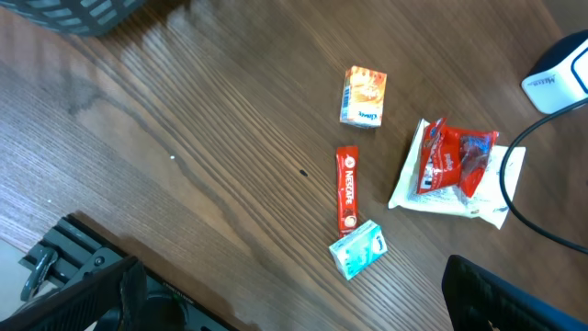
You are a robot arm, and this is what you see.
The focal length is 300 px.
How far in front of the tool tip does the red stick pack located at (347, 153) sit along the gripper's axis, ignoring sideways offset? 308 mm.
What is the distance that the fingertips are from the grey plastic basket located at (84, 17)? 307 mm.
Estimate the straight-line distance from the gripper tips to the packet located at (364, 87). 345 mm.
